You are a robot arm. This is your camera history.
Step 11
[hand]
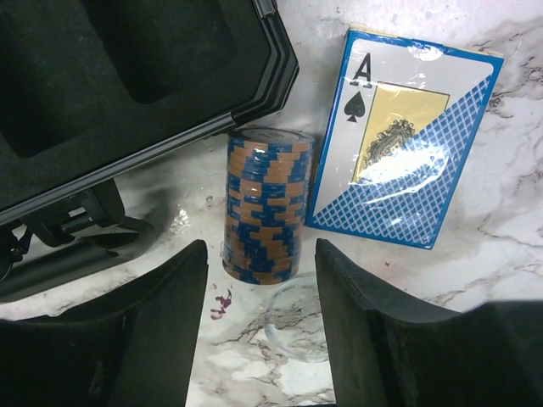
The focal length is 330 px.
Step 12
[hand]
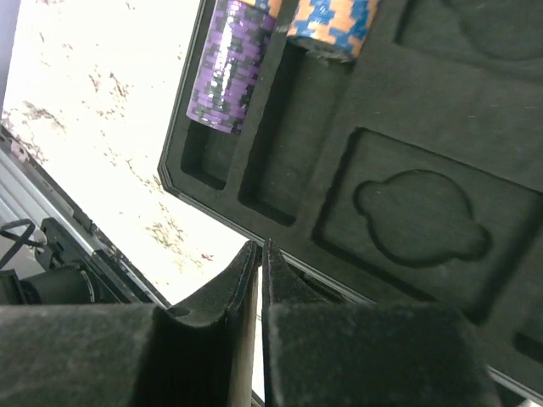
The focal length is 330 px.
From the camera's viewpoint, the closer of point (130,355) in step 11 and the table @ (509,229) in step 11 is point (130,355) in step 11.
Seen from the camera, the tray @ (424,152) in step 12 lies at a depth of 162 mm.
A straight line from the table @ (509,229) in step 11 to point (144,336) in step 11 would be 189 mm long.
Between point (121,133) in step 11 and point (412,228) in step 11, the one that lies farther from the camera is point (412,228) in step 11.
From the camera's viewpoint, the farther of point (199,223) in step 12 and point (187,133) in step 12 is point (199,223) in step 12.
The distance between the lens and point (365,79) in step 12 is 162 mm.
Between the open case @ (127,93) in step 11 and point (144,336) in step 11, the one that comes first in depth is point (144,336) in step 11.
